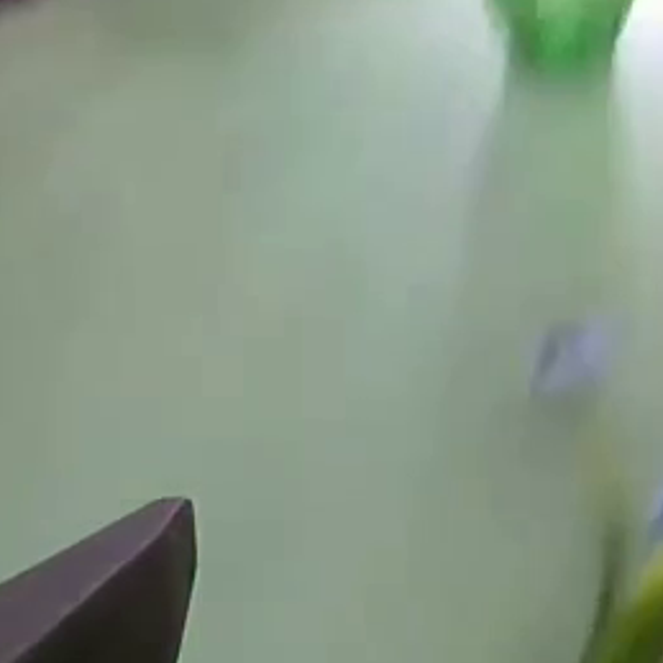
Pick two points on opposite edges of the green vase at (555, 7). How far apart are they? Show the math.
Actual span ≈ 5.9 cm
Endpoints: (495, 7), (628, 7)
Span in the image = 628 − 495 = 133 px
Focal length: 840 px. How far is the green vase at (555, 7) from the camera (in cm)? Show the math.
Depth = focal length × actual span / span in the image = 840 × 5.9 / 133 = 37.3 cm
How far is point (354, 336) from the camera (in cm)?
35.1
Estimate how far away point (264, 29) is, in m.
0.47
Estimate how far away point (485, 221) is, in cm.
37.0
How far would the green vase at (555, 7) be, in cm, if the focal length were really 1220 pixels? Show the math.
Depth = focal length × actual span / span in the image = 1220 × 5.9 / 133 = 54.1 cm
